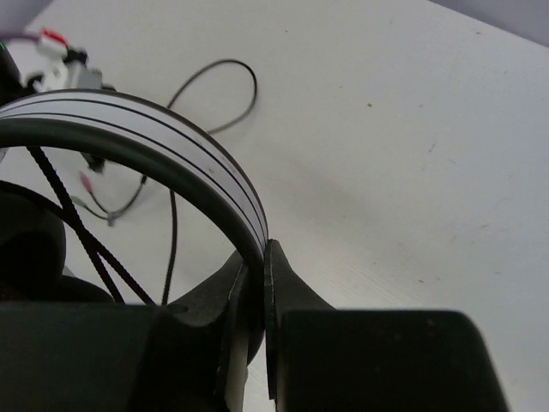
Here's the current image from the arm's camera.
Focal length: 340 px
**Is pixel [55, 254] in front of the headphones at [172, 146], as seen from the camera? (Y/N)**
N

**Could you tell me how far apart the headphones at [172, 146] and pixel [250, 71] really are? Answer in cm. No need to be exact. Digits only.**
52

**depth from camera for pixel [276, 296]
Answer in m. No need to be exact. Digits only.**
0.08

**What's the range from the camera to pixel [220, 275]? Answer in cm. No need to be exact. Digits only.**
10

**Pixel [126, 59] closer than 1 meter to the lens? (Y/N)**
Y

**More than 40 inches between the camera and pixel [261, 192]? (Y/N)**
N

